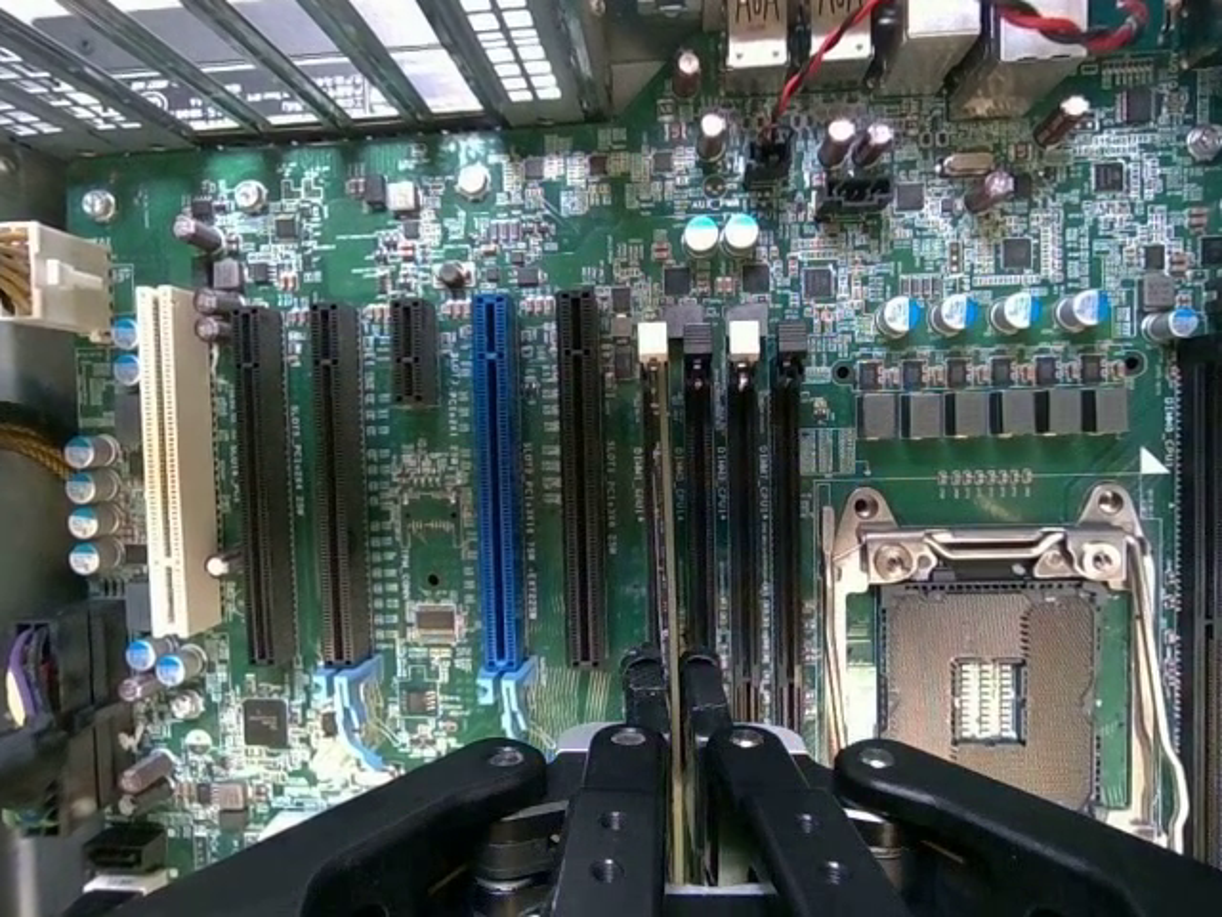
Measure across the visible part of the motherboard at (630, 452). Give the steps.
Actual size ≈ 26.5 cm
Endpoints: (107, 465), (1180, 439)
Apparent size = √((1180 - 107)² + (465 - 439)²) = 1073 px
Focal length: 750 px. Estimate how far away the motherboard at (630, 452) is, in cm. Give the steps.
Distance = focal length × actual size / apparent size = 750 × 26.5 / 1073 = 18.5 cm
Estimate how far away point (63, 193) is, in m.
0.196
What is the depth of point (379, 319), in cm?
18.9
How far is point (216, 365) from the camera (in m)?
0.192
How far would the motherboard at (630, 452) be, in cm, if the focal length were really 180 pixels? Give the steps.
Distance = focal length × actual size / apparent size = 180 × 26.5 / 1073 = 4.4 cm
